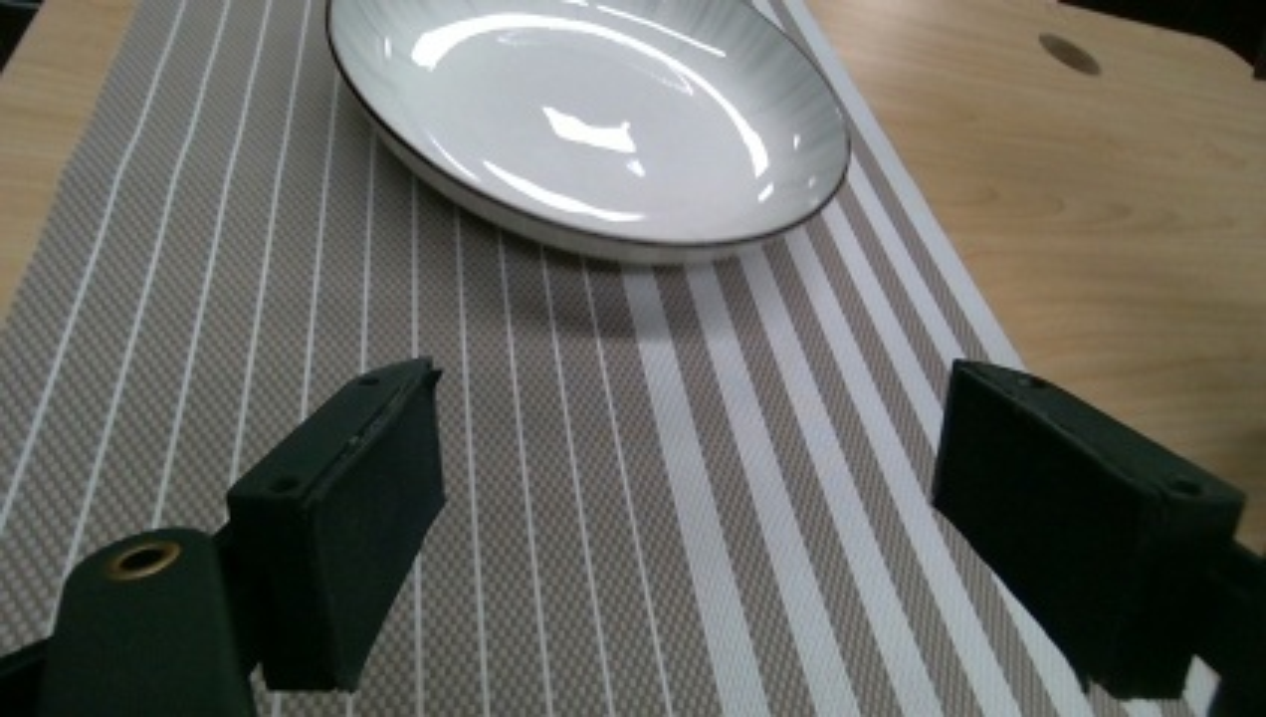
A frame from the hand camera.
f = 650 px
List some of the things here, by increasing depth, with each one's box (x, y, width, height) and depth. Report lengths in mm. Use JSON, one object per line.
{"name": "gray striped placemat", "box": [0, 0, 1212, 717], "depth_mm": 172}
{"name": "white ceramic plate", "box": [328, 0, 520, 263], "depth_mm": 248}

